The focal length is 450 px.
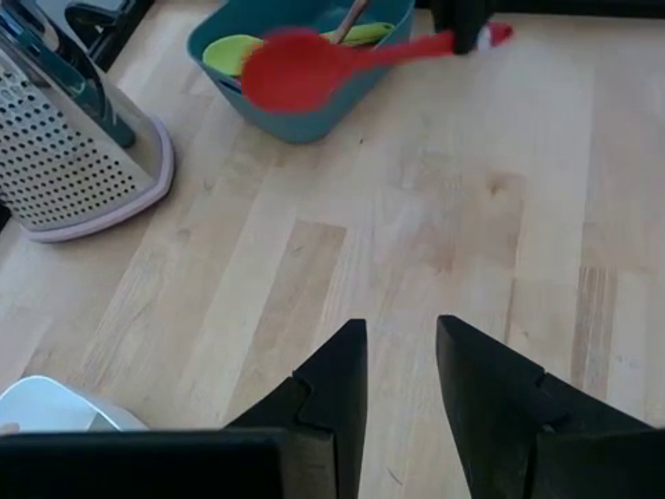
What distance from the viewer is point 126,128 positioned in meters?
0.39

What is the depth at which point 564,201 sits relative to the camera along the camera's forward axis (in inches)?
14.13

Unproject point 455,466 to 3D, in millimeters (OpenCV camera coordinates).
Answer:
(81, 144, 291)

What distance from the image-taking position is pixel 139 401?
35.8 centimetres

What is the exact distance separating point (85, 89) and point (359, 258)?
249 mm

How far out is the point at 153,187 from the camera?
420mm

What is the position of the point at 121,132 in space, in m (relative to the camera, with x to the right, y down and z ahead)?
(-0.177, -0.098, 0.386)

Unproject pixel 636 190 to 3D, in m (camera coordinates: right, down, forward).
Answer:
(0.248, -0.048, 0.351)

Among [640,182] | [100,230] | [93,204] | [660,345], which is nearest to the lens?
[660,345]

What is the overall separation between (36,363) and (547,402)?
1.444ft

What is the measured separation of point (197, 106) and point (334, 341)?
0.46m

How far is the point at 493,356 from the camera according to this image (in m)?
0.08

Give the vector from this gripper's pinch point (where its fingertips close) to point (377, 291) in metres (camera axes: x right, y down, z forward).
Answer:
(0.020, 0.014, 0.249)

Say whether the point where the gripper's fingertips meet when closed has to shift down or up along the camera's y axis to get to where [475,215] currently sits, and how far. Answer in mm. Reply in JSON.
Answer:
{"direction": "up", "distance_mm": 49}

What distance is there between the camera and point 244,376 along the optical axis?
34.9 cm

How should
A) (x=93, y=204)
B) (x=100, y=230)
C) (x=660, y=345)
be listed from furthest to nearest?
(x=100, y=230), (x=93, y=204), (x=660, y=345)

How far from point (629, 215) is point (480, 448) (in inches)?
13.58

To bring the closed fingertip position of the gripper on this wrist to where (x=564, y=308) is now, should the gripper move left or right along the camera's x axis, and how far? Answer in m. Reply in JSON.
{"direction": "right", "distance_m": 0.156}

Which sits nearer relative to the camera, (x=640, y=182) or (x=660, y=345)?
(x=660, y=345)

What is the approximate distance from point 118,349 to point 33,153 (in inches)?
6.60

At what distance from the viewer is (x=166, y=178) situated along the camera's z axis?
0.43m

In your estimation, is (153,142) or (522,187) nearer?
(522,187)

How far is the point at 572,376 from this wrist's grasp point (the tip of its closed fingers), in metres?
0.25

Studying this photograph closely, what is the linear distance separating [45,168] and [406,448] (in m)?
0.35

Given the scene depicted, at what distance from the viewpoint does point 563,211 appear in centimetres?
35.6

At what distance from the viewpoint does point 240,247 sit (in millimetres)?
403

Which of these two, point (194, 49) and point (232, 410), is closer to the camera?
point (232, 410)
